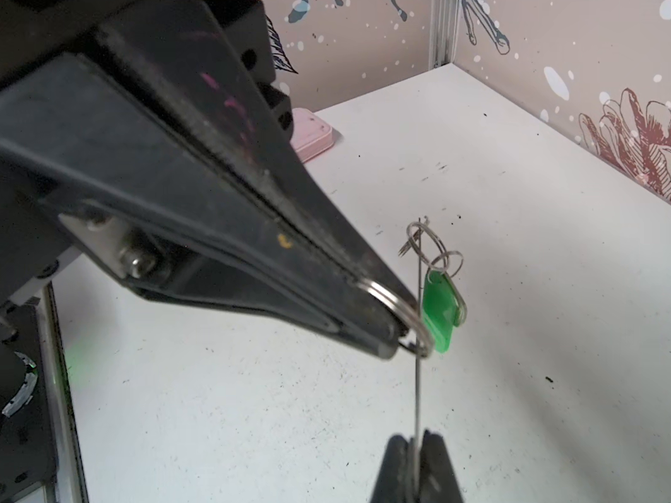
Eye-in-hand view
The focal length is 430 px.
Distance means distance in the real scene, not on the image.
est. distance pixel [79, 216] to pixel [142, 182] ... 27mm
pixel [581, 197] farther than pixel [142, 182] by ... 464mm
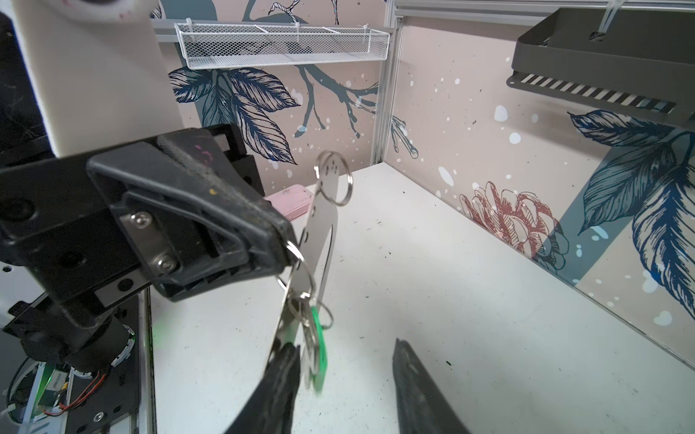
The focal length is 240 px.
est. distance pixel [439, 317] to pixel [395, 278] ... 103mm
pixel [439, 317] farther than pixel [144, 21] by ... 340mm
